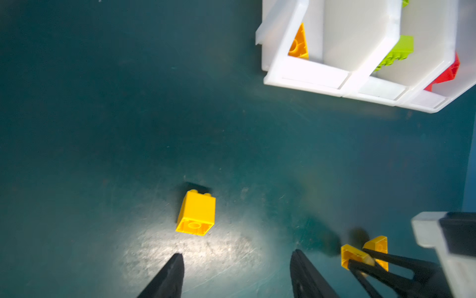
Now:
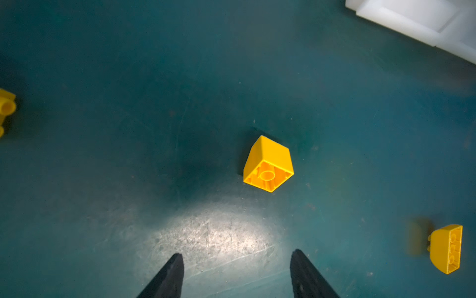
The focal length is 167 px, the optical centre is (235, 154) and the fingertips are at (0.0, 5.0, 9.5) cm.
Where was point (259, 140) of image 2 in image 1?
[186, 196]
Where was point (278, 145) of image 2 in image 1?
[204, 197]
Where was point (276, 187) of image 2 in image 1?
[205, 232]
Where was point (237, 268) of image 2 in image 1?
out of view
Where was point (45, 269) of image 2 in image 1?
out of view
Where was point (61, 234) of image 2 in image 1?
out of view
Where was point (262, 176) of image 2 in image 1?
[190, 226]
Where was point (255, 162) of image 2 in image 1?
[181, 216]
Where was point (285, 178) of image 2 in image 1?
[209, 227]
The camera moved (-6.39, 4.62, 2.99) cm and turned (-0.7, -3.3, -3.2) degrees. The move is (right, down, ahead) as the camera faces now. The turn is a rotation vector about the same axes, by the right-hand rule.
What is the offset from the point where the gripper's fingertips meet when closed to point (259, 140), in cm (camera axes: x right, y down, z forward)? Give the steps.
Match in image 1: (186, 196)
Lens distortion: small
Without the rotation = (186, 196) rotated by (0.7, 3.3, 3.2) degrees = (194, 191)
Shift in x = 194 - 259 = -65 px
Pixels from centre = 194 - 235 = -41 px
Depth = (focal length × move right - pixels from centre × move ahead) / shift = (167 × (-6.39) - (-41) × 2.99) / (-65) = (-1067.13 - (-122.59)) / (-65) = -944.54 / (-65) = 14.5 cm
Right of the camera ≈ 2.0 cm
Down from the camera ≈ -1.1 cm
From the fingertips = (right, down, depth) - fingertips = (2.0, -1.1, 14.5) - (0.0, 5.0, 9.5) = (2.0, -6.1, 5.0) cm
Would closing now pinch that exact spot? no
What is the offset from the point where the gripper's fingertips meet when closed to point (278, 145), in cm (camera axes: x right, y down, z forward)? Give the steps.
Match in image 1: (204, 197)
Lens distortion: small
Without the rotation = (204, 197) rotated by (0.7, 3.3, 3.2) degrees = (212, 193)
Shift in x = 212 - 278 = -66 px
Pixels from centre = 212 - 235 = -23 px
Depth = (focal length × move right - pixels from centre × move ahead) / shift = (167 × (-6.39) - (-23) × 2.99) / (-66) = (-1067.13 - (-68.77)) / (-66) = -998.36 / (-66) = 15.1 cm
Right of the camera = (x - centre x) × depth / focal length = (278 - 235) × 15.1 / 167 = 3.9 cm
Down from the camera = (y - centre y) × depth / focal length = (145 - 154) × 15.1 / 167 = -0.8 cm
From the fingertips = (right, down, depth) - fingertips = (3.9, -0.8, 15.1) - (0.0, 5.0, 9.5) = (3.9, -5.8, 5.6) cm
Would closing now pinch that exact spot? no
